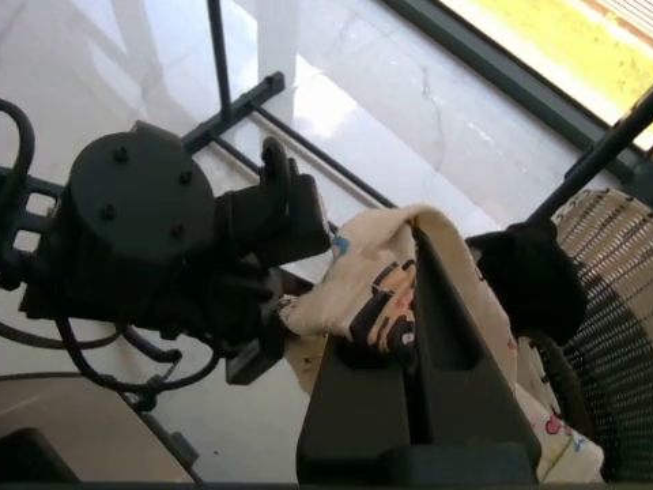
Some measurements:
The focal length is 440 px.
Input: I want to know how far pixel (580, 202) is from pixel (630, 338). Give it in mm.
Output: 226
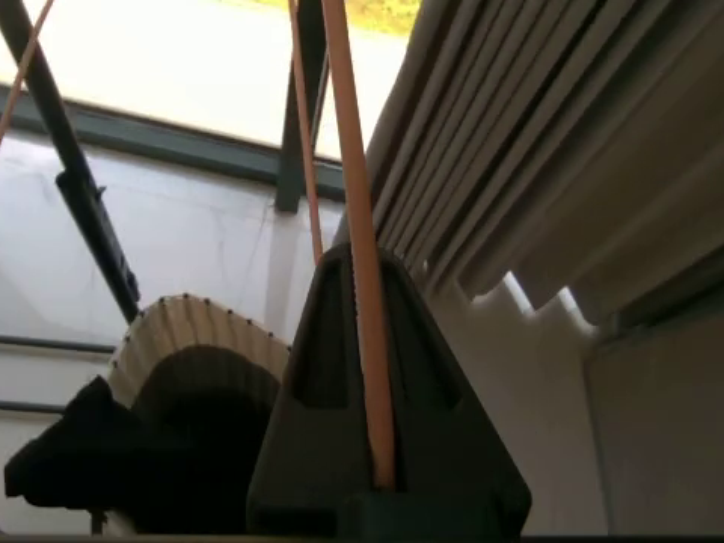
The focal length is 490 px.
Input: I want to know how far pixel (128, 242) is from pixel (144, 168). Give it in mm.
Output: 199
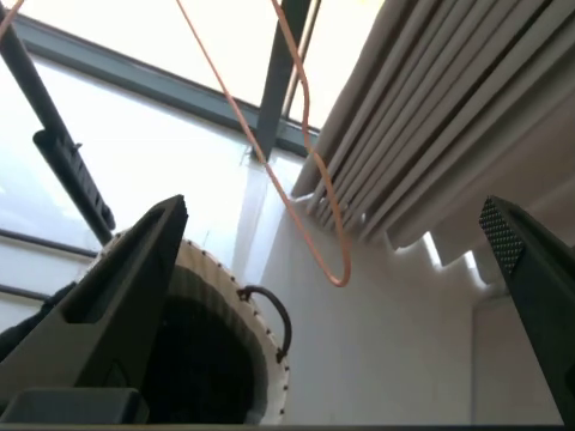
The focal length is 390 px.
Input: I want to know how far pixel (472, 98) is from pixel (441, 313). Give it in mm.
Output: 748
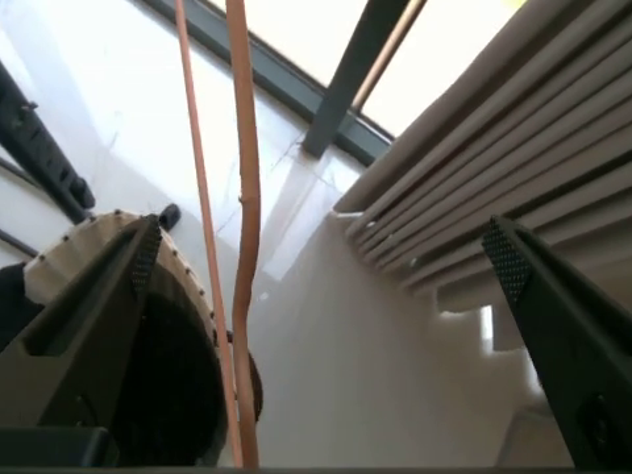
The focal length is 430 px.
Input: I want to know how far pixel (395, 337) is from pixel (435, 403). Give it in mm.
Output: 185
